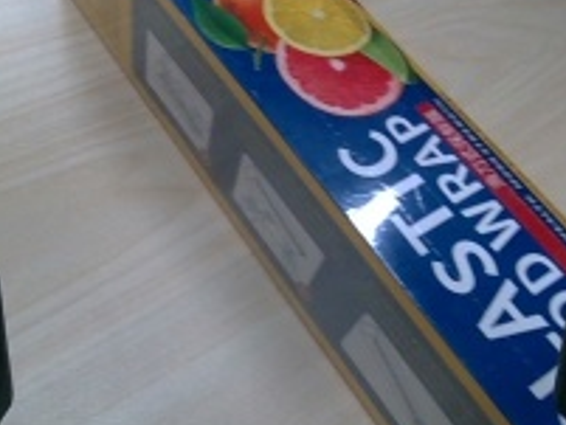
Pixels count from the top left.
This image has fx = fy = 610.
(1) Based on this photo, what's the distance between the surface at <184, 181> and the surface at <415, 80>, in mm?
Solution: 78 millimetres.
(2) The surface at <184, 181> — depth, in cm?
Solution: 19.9 centimetres.
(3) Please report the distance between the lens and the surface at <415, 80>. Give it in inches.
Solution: 6.6 inches.
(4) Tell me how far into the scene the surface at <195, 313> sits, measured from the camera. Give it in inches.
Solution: 6.9 inches.
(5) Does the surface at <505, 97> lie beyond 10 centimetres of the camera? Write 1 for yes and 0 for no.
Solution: 1
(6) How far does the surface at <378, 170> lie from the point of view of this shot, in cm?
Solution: 14.9 centimetres.
